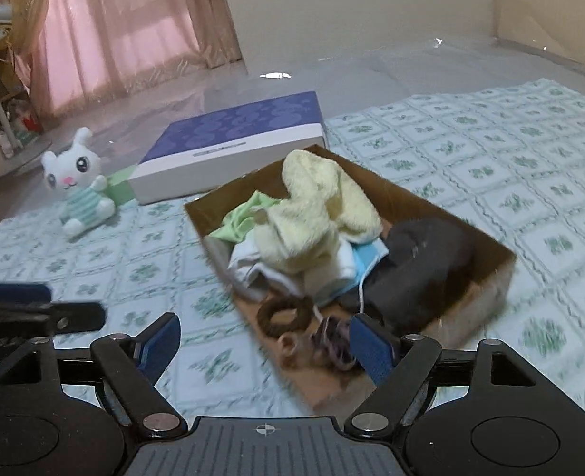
Please determine how far apart the green cloth at x=239, y=221 and the blue face mask at x=368, y=263 are. (Unit: cm) Format: JSON
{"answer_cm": 17.0}

Can you tell how far the blue face mask at x=368, y=263 is from the camera in cm? Format: JSON
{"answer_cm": 34.6}

Estimate the camera's range to the dark grey cap at x=423, y=266. (Unit: cm) Format: JSON
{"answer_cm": 28.6}

Tell me the distance from the camera to the pale yellow towel at x=313, y=209. (Unit: cm) Format: JSON
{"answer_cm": 31.2}

Depth reading at the cardboard box at x=499, y=276 in cm? Format: JSON
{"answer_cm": 25.2}

From this vantage point, how far off is the purplish scrunchie at x=332, y=341 in cm? Format: JSON
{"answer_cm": 26.7}

Need the camera-distance difference: point x=108, y=87 minus the green cloth at x=239, y=221. (Unit: cm) Format: JSON
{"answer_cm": 140.2}

Between the cardboard box at x=499, y=276 and the dark grey cap at x=423, y=266, how far is it in cm? Format: JSON
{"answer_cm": 6.7}

